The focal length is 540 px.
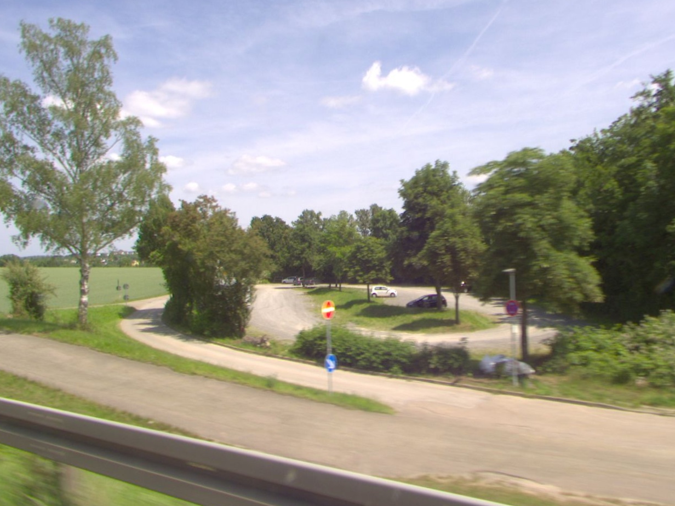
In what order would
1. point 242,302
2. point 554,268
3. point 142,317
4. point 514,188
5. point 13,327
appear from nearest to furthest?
point 554,268 < point 514,188 < point 13,327 < point 242,302 < point 142,317

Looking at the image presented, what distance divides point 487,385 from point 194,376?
420 inches

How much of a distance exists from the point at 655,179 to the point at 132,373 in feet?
89.9

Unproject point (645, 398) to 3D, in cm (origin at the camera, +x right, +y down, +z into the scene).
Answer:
(1024, 466, 1709)

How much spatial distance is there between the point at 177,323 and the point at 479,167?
29.4 metres

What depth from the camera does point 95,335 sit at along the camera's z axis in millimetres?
25883

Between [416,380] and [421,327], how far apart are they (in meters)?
16.0

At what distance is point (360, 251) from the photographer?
55.9 m

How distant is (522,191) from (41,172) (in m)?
23.2

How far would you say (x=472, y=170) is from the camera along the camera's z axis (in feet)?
74.4

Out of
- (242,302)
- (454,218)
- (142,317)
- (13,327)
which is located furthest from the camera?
(142,317)

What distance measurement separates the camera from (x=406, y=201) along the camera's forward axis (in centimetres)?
4919

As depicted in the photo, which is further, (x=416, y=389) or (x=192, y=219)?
(x=192, y=219)

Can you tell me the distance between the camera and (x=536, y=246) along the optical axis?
19.3 m

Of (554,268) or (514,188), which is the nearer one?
(554,268)

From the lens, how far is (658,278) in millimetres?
30198

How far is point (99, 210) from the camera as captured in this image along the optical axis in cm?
2750

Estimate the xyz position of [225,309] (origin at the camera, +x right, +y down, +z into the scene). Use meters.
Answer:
(-7.11, 3.50, 34.81)

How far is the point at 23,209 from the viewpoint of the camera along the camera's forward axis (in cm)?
2798

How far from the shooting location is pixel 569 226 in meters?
19.7

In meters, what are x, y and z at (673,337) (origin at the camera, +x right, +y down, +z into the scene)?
(12.86, 3.11, 19.68)

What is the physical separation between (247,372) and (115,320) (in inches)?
1212

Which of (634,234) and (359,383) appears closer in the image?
(359,383)
